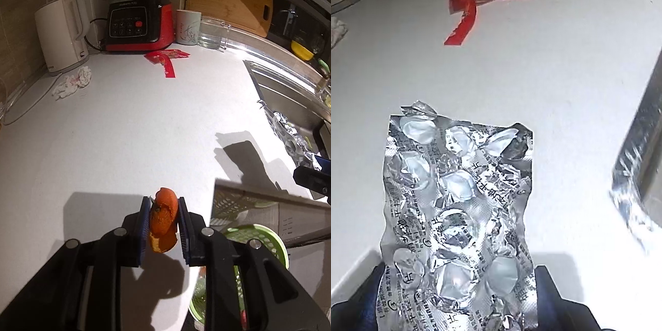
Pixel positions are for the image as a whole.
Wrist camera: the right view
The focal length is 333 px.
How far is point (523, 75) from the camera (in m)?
0.278
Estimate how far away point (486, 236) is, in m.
0.120
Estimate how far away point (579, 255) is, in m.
0.179
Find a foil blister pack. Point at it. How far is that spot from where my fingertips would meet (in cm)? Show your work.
Where the fingertips would meet: pixel (461, 283), depth ≈ 12.9 cm
Foil blister pack: pixel (457, 246), depth ≈ 12.0 cm
Forward = object depth − fingertip depth = 12.0 − 12.9 = -0.9 cm
Right of the fingertips ≈ -0.1 cm
Down from the fingertips ≈ -1.6 cm
Total distance = √(forward² + right² + down²) = √((-0.9)² + (-0.1)² + (-1.6)²) = 1.8 cm
